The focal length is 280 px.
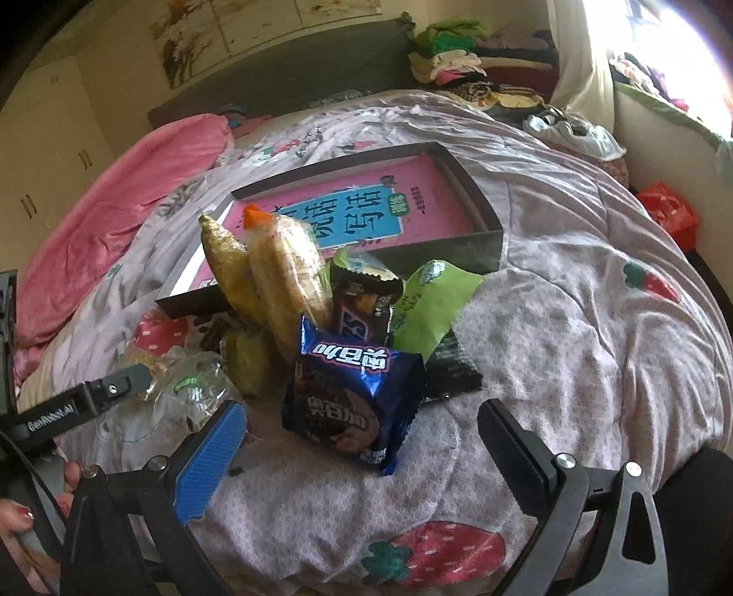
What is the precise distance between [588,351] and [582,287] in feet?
0.17

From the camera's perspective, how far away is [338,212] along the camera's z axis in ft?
0.92

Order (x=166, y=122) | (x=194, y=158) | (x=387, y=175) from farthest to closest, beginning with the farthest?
(x=166, y=122) > (x=194, y=158) > (x=387, y=175)

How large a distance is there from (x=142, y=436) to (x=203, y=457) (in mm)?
161

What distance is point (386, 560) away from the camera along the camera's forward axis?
3.99 inches

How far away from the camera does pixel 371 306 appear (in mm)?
135

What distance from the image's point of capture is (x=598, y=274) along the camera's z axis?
0.513 feet

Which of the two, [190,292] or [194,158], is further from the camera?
[194,158]

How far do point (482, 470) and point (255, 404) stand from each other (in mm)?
139

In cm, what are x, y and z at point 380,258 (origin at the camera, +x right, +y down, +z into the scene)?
(1.1, -4.1, 18.2)

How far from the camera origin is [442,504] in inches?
4.28

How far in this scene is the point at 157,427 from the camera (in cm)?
16.1

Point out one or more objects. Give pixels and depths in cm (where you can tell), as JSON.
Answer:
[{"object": "green packet", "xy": [431, 307], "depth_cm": 14.2}, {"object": "orange-tipped cracker sleeve", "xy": [289, 275], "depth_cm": 15.1}, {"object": "dark box", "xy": [477, 257], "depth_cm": 17.9}, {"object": "blue cookie packet", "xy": [353, 394], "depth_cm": 11.4}, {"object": "red bag", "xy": [669, 216]}, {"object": "golden packet", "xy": [229, 271], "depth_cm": 16.2}]

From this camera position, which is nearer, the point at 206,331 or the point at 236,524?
the point at 236,524

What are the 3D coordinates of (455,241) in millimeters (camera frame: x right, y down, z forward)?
(59, -51, 170)

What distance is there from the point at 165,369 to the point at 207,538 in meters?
0.14

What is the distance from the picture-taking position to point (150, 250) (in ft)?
1.18

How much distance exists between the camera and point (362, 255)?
6.76 inches
